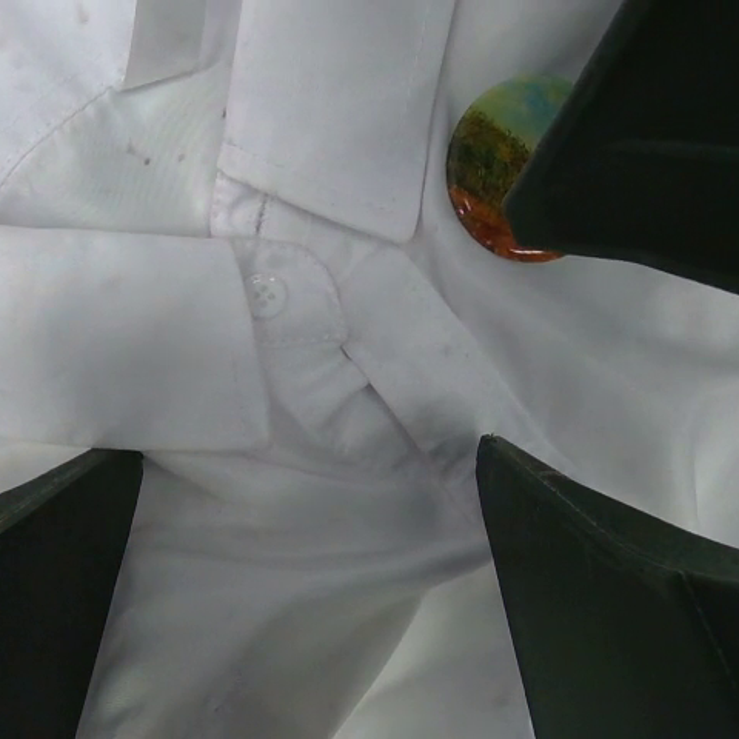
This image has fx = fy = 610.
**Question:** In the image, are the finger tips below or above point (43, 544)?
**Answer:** The finger tips appear above point (43, 544) in the image.

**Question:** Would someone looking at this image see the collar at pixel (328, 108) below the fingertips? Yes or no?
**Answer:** No.

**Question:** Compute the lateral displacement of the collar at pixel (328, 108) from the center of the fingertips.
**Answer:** Probably 0.6 cm right.

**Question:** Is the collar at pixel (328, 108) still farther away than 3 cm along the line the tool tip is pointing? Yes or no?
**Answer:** Yes

